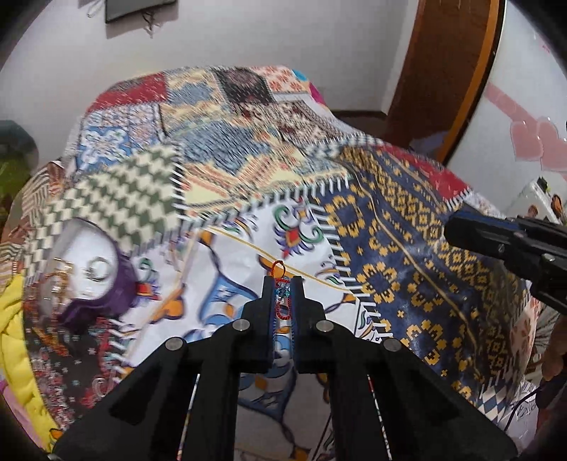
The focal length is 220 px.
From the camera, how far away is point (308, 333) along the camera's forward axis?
7.6 cm

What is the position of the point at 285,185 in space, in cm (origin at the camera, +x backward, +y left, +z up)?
(-19.5, -0.1, 3.9)

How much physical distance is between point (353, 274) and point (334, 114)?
1897mm

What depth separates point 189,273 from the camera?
156mm

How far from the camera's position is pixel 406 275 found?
0.573ft

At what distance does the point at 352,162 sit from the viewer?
25.4 cm

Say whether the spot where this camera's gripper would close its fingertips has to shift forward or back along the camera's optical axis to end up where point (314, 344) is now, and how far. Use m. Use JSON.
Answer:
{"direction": "back", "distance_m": 0.060}

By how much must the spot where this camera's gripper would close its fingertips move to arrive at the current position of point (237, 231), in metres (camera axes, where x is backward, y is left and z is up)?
(-0.033, 0.036, 0.033)

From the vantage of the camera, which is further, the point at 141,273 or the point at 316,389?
the point at 141,273

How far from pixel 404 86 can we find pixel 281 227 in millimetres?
2129

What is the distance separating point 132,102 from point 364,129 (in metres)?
1.77

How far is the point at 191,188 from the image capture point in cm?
18.2

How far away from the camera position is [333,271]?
0.18 metres

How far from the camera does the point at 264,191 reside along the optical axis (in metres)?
0.19

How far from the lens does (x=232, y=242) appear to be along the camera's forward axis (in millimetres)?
161

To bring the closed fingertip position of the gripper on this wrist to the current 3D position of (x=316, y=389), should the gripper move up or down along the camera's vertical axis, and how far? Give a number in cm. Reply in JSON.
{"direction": "down", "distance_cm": 7.1}

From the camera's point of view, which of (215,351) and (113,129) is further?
(113,129)

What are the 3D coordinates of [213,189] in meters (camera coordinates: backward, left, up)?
(-0.188, 0.065, 0.035)

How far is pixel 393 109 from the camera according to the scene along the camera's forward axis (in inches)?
66.87

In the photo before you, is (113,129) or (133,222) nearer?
(133,222)

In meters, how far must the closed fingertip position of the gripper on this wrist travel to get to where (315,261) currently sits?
0.05

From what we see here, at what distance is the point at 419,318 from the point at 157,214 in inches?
9.54

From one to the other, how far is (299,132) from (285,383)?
1.565 ft

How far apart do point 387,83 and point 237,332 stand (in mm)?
2351

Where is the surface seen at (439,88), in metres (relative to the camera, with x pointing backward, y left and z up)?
(-1.129, -1.242, 1.117)

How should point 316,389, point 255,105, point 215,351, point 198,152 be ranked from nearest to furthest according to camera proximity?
point 215,351 < point 316,389 < point 198,152 < point 255,105

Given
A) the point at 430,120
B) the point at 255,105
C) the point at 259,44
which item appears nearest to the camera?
the point at 255,105
